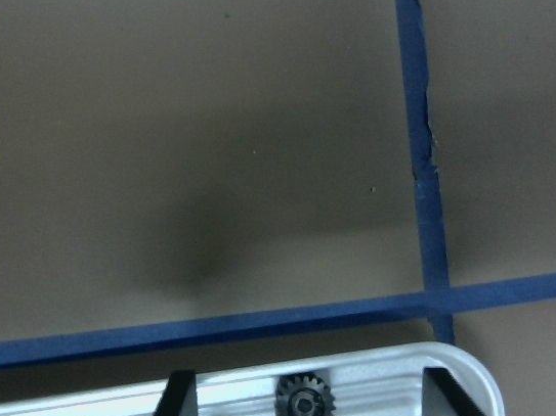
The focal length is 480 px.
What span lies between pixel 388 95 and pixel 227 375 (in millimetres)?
118

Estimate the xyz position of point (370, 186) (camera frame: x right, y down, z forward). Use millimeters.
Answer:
(35, -8, 181)

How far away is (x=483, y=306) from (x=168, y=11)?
0.163 meters

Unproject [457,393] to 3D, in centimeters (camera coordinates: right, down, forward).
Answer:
(5.0, 5.2, 13.2)

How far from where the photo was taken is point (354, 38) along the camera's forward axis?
7.17 inches

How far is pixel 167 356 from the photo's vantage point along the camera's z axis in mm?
174

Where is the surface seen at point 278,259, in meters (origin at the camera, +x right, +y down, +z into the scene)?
(0.000, 0.019, 0.178)

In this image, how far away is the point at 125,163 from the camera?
0.175 m

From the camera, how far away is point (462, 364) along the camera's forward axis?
16.7 cm

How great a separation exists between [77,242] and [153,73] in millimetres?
68

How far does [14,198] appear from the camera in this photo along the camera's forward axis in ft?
0.563

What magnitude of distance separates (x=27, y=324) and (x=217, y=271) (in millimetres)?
71

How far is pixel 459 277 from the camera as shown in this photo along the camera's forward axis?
0.600 feet

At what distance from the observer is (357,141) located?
0.181m

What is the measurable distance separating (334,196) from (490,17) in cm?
9.3

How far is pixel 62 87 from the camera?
0.570ft

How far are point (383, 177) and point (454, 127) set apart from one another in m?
0.034

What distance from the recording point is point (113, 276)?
0.569 feet
